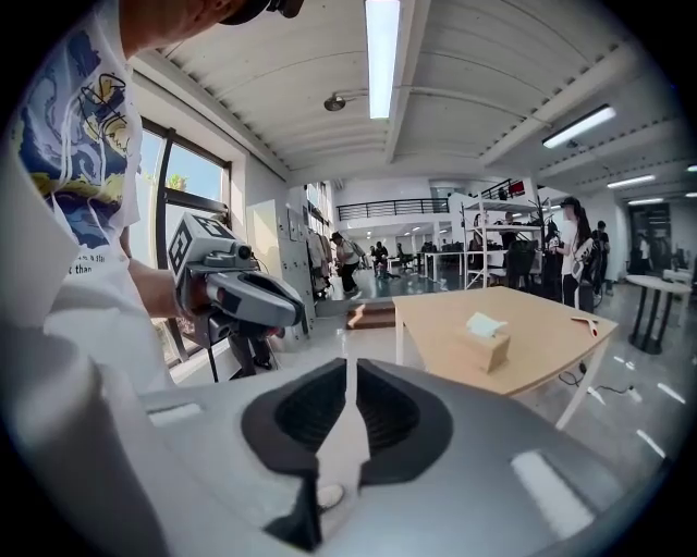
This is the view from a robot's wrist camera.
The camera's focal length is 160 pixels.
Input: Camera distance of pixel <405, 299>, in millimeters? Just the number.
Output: 1173
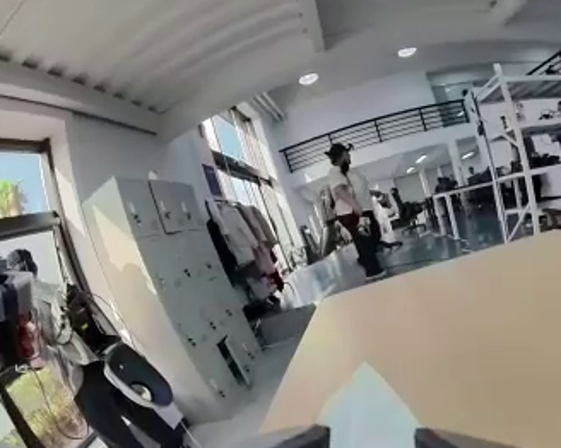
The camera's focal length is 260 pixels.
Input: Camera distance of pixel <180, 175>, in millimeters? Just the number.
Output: 3212
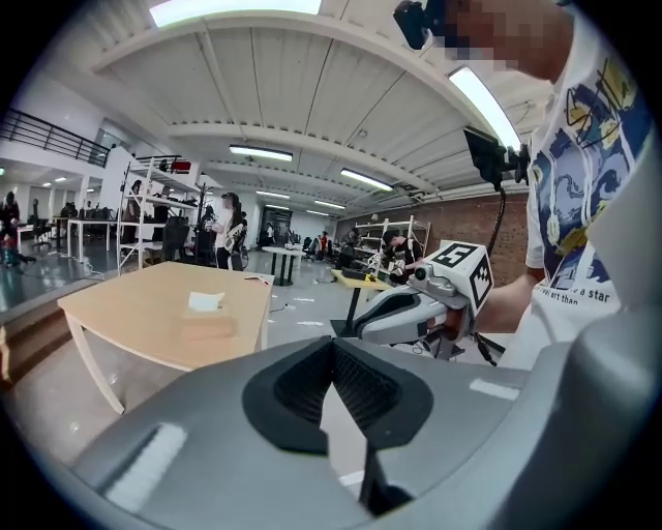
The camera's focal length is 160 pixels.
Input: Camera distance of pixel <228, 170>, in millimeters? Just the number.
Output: 3514
